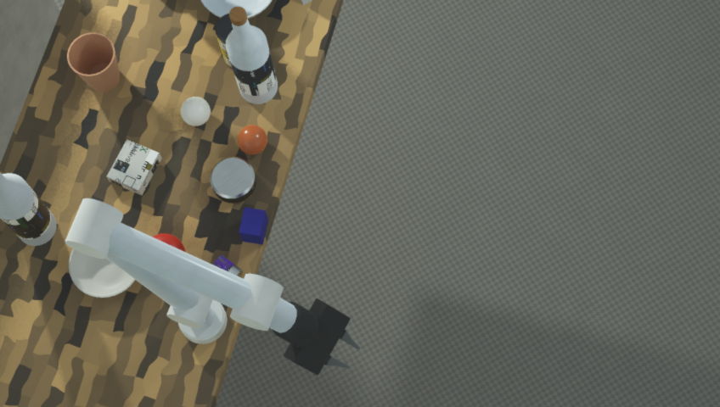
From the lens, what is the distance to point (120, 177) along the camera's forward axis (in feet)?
8.000

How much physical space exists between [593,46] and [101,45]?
5.083 feet

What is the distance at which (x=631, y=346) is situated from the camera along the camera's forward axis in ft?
10.653

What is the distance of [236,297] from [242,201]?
0.445m

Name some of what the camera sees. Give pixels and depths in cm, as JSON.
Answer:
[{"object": "block", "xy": [253, 225], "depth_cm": 236.7}]

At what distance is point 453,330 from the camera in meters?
3.283

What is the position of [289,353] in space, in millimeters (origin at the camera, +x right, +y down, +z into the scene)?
(-116, 249, 2136)

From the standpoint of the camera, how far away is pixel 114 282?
2396 millimetres

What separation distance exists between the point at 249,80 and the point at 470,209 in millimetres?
1132

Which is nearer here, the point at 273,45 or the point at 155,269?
the point at 155,269

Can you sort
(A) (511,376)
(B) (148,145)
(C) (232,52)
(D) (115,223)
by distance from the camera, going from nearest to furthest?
(D) (115,223), (C) (232,52), (B) (148,145), (A) (511,376)

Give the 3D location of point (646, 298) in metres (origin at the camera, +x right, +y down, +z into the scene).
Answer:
(0.733, 0.244, 3.286)

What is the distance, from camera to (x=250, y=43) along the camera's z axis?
7.562 feet

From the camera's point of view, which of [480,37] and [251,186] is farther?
[480,37]

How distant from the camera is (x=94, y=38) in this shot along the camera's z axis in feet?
8.115

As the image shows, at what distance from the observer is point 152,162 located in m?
2.446

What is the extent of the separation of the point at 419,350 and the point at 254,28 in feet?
4.023

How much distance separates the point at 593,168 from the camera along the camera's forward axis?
134.34 inches
